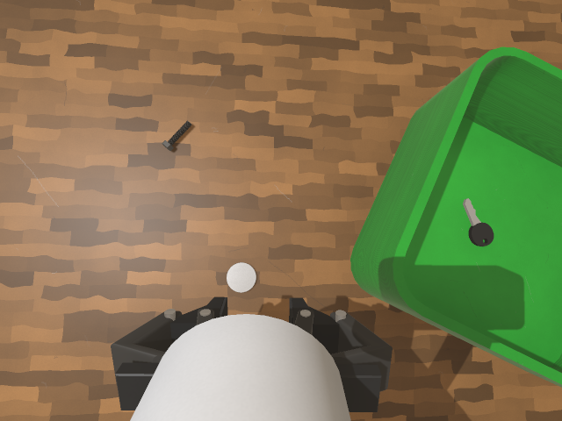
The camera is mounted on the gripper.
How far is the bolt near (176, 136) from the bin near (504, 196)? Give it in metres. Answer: 0.265 metres.
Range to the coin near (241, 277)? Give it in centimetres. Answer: 23.2 centimetres.
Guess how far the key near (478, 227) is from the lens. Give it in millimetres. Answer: 248 millimetres.
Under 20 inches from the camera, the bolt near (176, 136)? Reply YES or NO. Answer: YES.
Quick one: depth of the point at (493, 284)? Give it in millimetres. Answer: 247 millimetres.
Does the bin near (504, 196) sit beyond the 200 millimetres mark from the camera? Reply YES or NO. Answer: YES.
